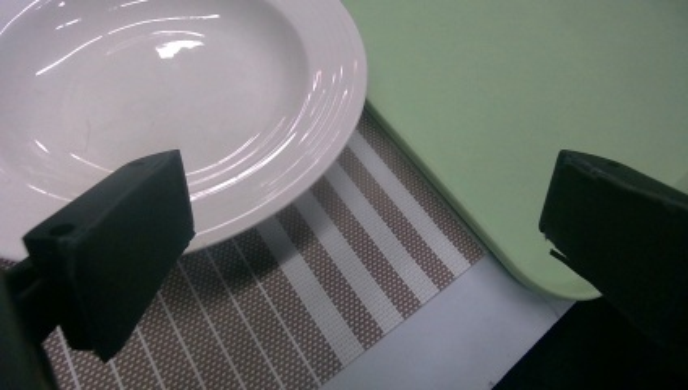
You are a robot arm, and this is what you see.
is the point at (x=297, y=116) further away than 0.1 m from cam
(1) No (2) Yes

2

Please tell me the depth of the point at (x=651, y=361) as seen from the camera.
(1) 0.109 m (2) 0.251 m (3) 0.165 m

3

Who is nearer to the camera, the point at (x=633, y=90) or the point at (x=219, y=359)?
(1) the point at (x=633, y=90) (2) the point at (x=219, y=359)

2

